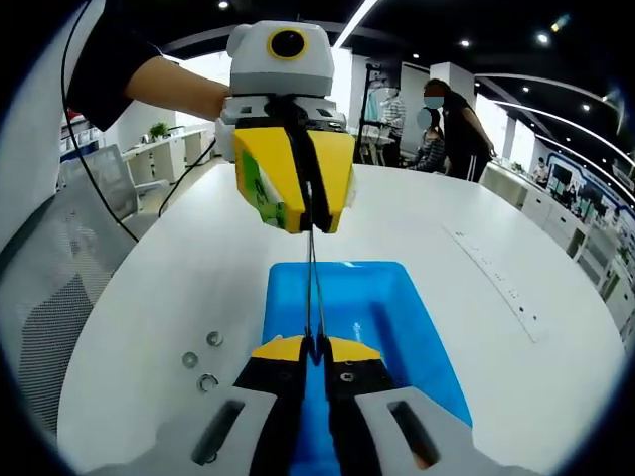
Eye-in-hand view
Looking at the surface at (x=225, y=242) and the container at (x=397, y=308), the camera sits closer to the container at (x=397, y=308).
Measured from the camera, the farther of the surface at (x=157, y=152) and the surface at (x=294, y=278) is the surface at (x=157, y=152).
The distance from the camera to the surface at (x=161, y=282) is 21cm.
